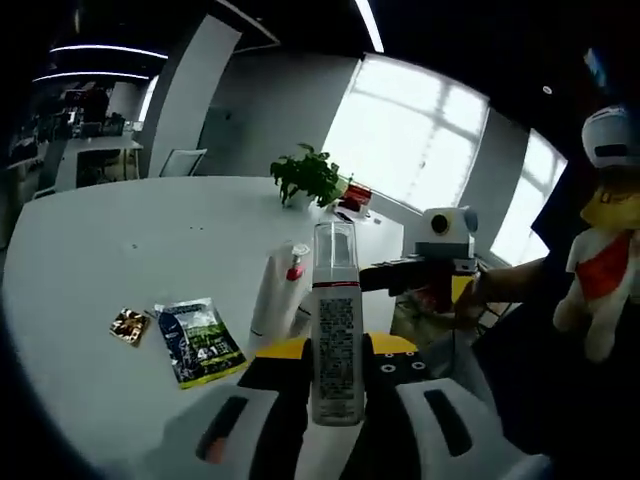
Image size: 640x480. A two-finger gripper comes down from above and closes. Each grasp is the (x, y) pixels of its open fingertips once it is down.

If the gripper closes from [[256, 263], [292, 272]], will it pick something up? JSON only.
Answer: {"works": true}

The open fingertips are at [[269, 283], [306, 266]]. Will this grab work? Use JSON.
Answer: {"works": false, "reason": "slips"}

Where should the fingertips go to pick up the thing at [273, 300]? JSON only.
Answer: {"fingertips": [[259, 273], [297, 260]]}

